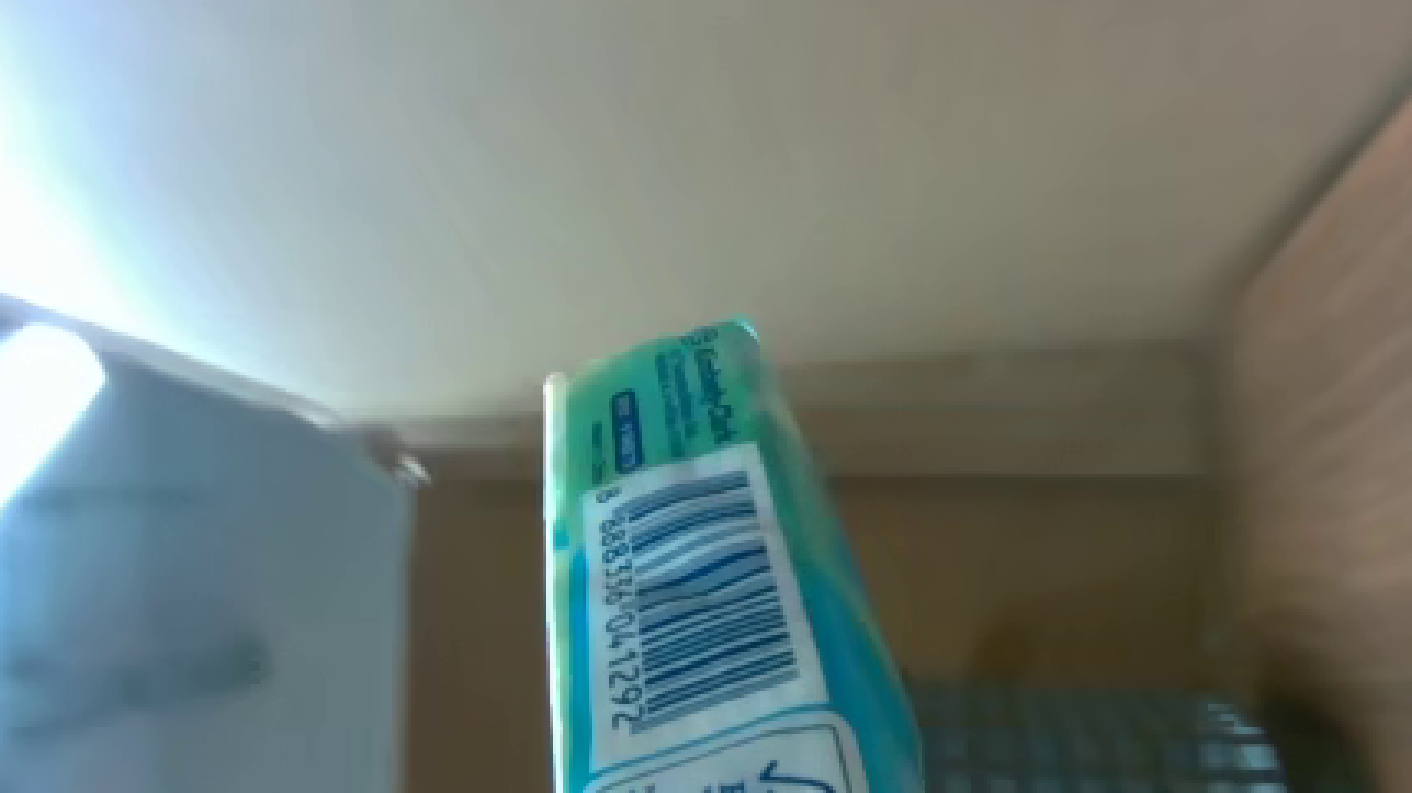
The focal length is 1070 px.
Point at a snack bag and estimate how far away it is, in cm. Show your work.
Pixel: (729, 702)
Edge pixels: (554, 711), (899, 688)
Span in pixels = √((899 − 554)² + (711 − 688)²) = 346 px
True span ≈ 2.5 cm
Distance = focal length × true span ÷ span in pixels = 1070 × 2.5 ÷ 346 = 7.7 cm
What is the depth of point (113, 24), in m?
0.359
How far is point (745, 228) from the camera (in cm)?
57.7
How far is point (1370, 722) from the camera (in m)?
0.524
